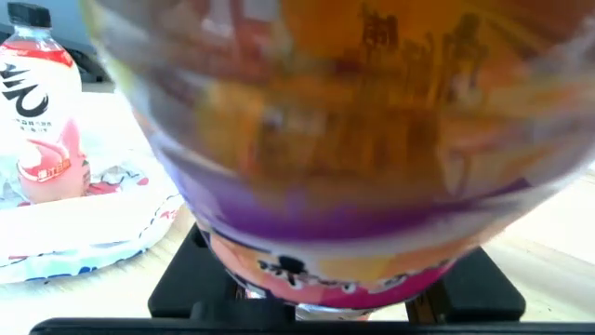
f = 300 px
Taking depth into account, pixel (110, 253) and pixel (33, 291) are 60 mm apart.
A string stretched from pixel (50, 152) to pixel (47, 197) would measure 53 mm.
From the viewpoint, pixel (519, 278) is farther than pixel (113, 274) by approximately 115 mm.
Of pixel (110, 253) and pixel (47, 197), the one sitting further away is pixel (47, 197).
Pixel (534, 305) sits 361 mm from the camera.
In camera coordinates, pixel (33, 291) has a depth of 254 mm.
